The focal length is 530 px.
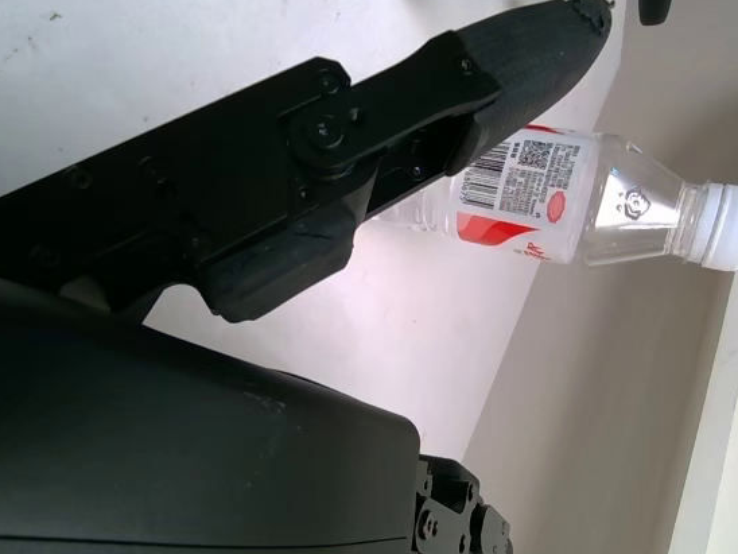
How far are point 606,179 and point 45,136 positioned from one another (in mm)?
178

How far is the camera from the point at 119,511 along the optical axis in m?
0.057

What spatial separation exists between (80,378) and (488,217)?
0.181 meters

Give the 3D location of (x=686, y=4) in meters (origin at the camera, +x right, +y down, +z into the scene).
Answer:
(0.510, -0.437, 0.836)

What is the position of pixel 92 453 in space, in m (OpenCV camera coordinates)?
(-0.029, 0.018, 0.055)

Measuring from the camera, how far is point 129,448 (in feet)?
0.192

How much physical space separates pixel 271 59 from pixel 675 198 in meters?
0.156

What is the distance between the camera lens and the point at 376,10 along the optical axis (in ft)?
0.798

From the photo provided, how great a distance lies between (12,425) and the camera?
5.1 centimetres

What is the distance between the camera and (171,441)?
62 mm

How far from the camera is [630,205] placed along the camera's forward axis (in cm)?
19.1

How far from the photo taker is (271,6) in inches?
7.34

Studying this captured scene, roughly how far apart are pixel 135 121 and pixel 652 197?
0.175 m

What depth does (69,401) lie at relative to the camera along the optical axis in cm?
5.4

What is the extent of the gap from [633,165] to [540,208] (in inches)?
1.44

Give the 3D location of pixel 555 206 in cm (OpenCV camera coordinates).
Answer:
(7.0, -2.6, 19.8)

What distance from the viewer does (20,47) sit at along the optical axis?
124 millimetres
